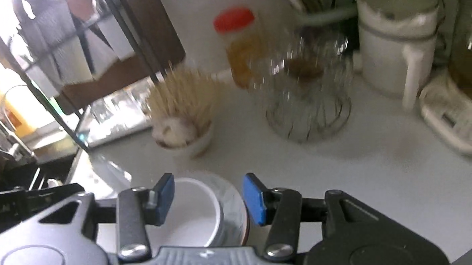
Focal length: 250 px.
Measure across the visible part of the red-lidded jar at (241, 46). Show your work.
Real size ≈ 9.2 cm
Edges: (226, 52), (264, 38)
Size in the image = √((264 − 226)² + (52 − 38)²) = 40 px
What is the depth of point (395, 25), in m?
0.292
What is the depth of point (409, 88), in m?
0.308
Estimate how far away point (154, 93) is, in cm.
47.7
